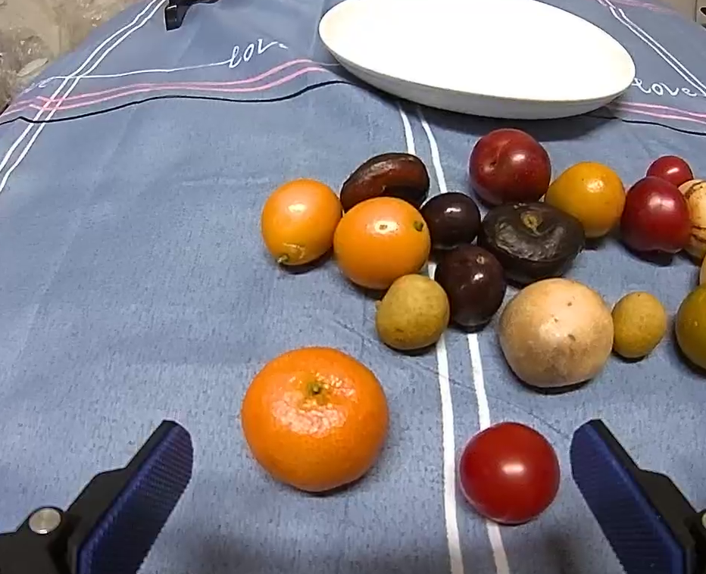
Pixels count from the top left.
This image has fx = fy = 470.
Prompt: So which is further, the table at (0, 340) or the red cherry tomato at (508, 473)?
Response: table

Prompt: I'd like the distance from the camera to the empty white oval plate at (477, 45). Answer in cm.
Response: 36.0

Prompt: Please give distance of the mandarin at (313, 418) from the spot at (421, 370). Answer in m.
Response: 0.061

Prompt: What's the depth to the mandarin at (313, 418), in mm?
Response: 126

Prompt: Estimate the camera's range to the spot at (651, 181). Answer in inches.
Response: 7.5

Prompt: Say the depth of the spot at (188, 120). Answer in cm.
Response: 29.5

